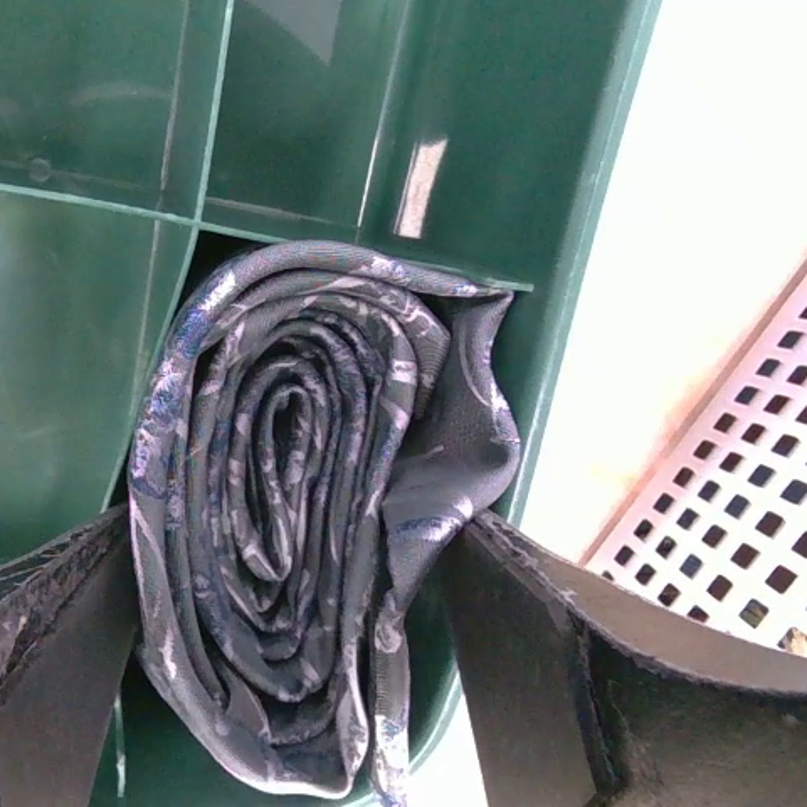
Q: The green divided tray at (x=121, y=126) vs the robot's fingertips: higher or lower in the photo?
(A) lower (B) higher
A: B
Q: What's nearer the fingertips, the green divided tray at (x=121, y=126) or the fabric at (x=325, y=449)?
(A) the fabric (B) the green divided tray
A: A
